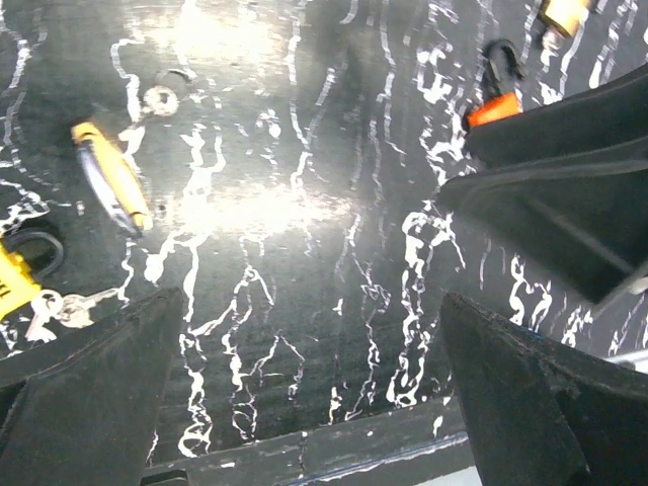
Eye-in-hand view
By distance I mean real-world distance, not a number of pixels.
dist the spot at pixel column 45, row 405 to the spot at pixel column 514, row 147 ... 9 inches.
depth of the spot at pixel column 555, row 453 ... 3 inches.
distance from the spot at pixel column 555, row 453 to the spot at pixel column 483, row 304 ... 16 inches.
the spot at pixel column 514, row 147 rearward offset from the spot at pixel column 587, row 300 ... 2 inches.
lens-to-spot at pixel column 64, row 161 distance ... 11 inches.
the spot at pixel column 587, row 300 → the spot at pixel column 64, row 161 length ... 12 inches.
